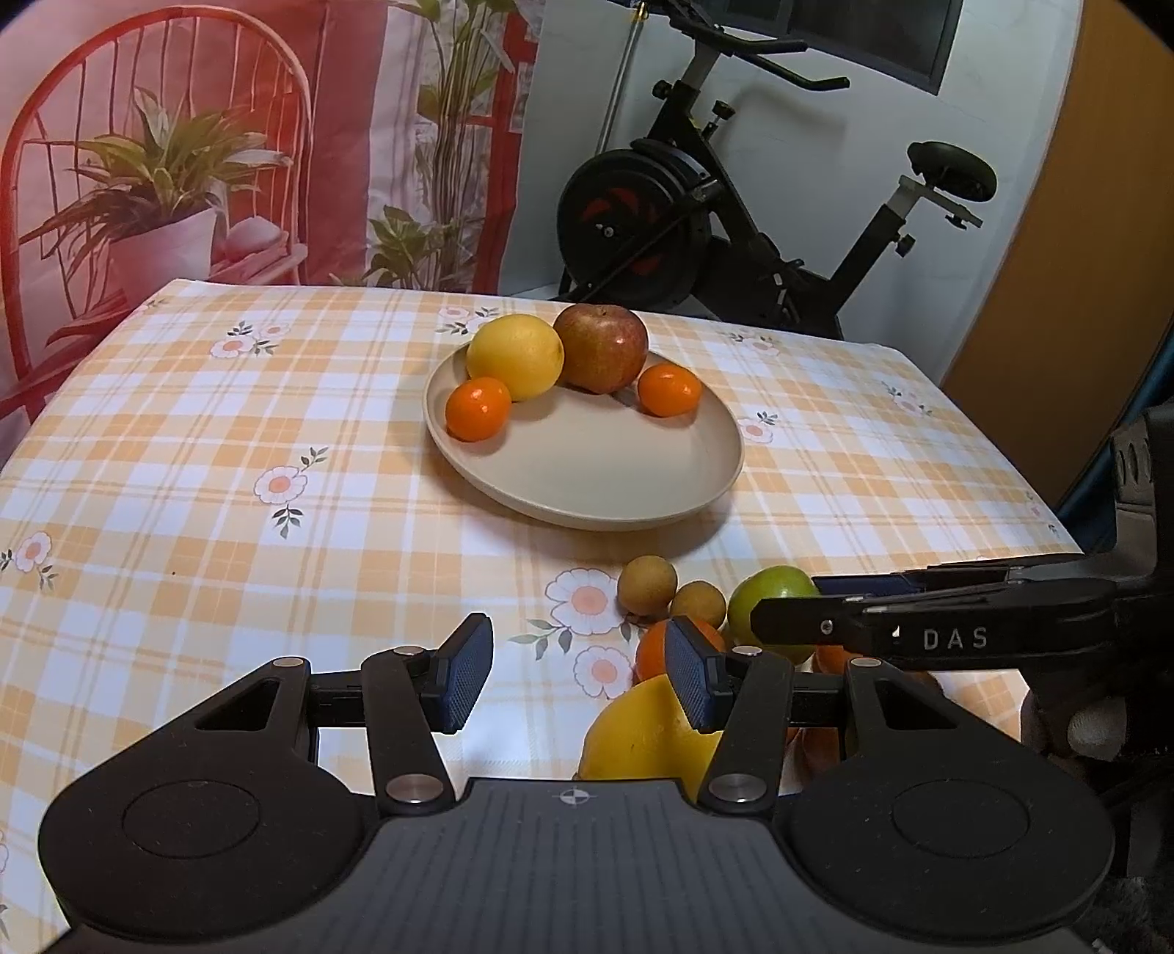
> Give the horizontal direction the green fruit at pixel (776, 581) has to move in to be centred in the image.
Left
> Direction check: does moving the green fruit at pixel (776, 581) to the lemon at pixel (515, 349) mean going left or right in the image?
Left
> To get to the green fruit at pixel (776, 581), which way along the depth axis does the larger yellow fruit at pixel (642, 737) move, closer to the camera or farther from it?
Farther
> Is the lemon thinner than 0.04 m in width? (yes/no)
No
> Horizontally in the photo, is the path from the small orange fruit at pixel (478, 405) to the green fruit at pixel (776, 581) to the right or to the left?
Right
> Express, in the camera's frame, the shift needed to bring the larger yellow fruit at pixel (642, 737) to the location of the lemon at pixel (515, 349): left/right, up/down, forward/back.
Left by 0.055 m, then up by 0.157 m, then forward by 0.176 m
